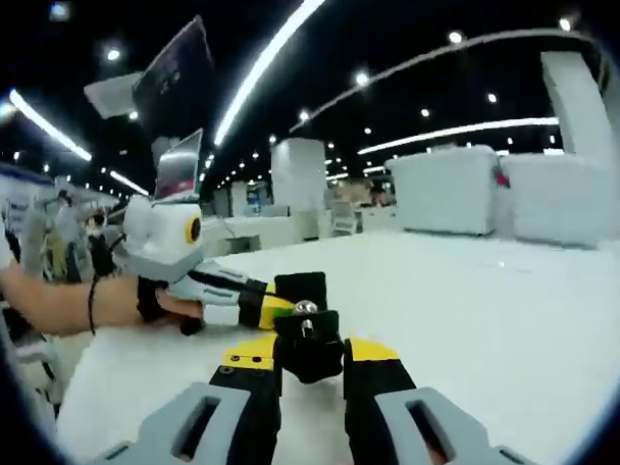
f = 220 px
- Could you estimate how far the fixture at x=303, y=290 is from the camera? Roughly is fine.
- 0.2m
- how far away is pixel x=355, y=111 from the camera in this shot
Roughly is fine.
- 3.9m
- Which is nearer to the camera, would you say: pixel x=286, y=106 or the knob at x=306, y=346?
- The knob at x=306, y=346
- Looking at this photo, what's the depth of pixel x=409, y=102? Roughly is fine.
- 3.3m
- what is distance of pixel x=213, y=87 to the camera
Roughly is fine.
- 0.5m
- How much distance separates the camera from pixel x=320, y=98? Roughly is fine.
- 3.4m
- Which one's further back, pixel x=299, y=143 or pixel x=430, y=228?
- Pixel x=299, y=143
